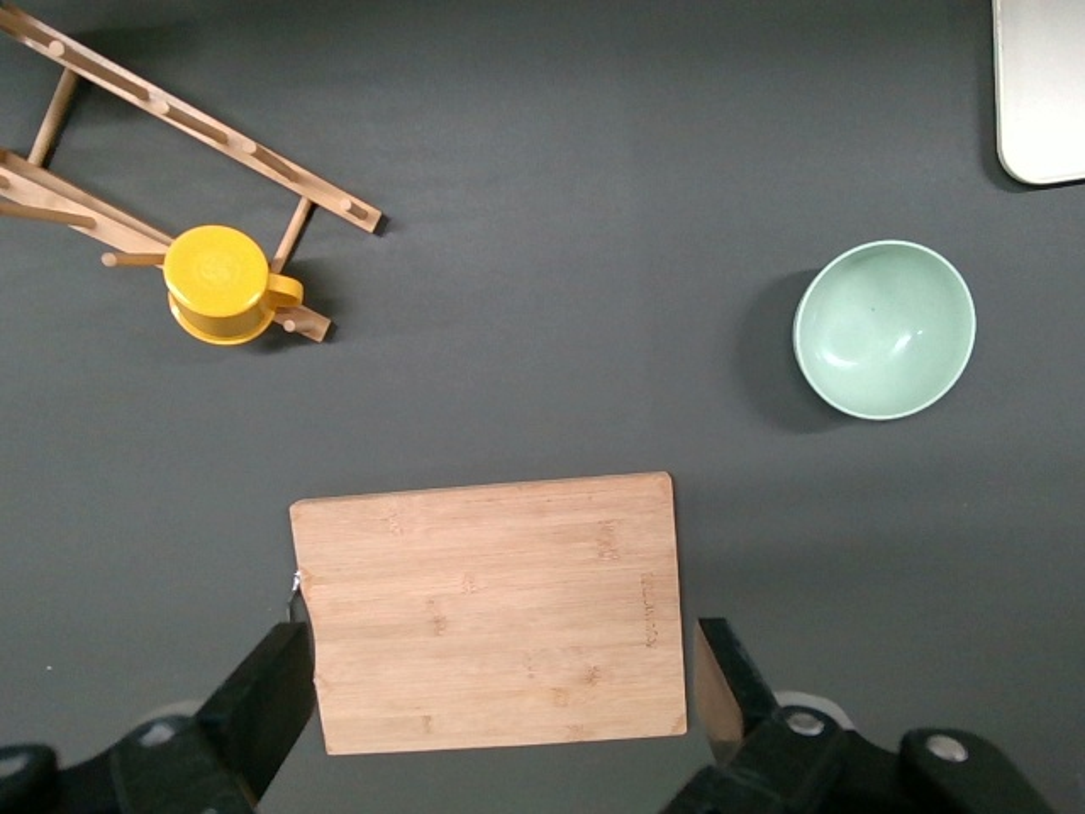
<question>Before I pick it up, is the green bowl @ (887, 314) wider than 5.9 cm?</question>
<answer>yes</answer>
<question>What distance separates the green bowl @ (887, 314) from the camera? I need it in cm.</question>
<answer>~53.4 cm</answer>
